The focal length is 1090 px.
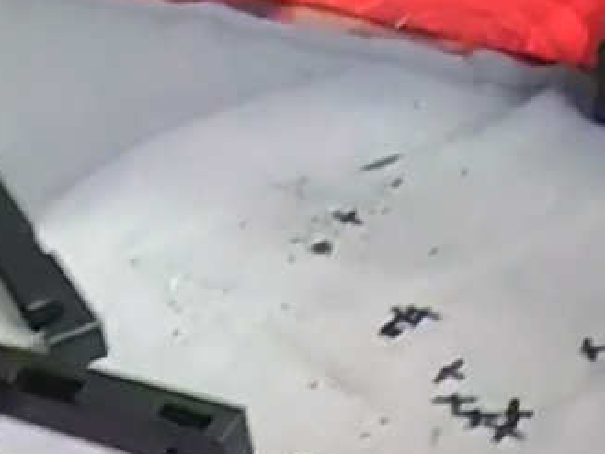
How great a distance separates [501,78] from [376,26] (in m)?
0.14

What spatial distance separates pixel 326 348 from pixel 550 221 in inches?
6.74

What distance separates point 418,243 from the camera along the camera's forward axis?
637 mm

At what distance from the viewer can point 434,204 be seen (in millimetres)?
667

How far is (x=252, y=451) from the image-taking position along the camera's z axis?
50.3 cm

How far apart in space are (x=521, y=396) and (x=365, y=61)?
385 mm

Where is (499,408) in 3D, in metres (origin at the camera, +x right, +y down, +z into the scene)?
(0.095, 0.087, 0.516)

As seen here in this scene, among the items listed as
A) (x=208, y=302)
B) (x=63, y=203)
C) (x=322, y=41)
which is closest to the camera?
(x=208, y=302)

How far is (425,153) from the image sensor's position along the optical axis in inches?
28.10

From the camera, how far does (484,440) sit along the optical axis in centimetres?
50.4

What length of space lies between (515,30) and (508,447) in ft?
1.49

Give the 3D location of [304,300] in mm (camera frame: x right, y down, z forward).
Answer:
(1, 41, 604)

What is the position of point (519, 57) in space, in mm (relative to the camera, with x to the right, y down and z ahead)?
(166, -129, 826)

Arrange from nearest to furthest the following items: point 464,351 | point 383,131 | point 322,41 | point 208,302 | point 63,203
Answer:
point 464,351
point 208,302
point 63,203
point 383,131
point 322,41

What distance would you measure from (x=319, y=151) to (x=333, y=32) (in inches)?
7.24

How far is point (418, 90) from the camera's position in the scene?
807 mm

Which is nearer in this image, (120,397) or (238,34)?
(120,397)

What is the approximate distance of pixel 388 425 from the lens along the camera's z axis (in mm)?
514

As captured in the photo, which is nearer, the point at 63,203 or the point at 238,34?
the point at 63,203

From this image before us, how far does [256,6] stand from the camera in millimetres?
946

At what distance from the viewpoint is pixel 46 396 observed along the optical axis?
1.758ft

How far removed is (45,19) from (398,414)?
1.914 ft

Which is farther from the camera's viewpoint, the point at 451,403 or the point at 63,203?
the point at 63,203
